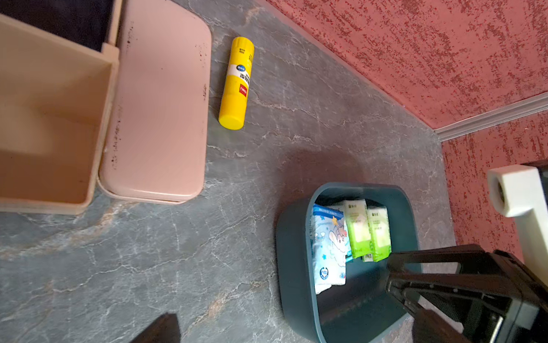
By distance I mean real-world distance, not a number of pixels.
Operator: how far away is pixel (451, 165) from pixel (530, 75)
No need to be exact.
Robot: 291 mm.
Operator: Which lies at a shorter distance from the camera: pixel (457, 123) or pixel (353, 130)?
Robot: Pixel (353, 130).
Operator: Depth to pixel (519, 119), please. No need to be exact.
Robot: 628 mm.
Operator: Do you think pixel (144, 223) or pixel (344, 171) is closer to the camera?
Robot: Pixel (144, 223).
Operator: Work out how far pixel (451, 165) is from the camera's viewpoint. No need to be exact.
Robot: 744 mm.
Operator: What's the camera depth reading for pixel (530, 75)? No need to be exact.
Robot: 523 mm.
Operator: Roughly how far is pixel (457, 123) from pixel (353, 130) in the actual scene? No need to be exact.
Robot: 531 mm.
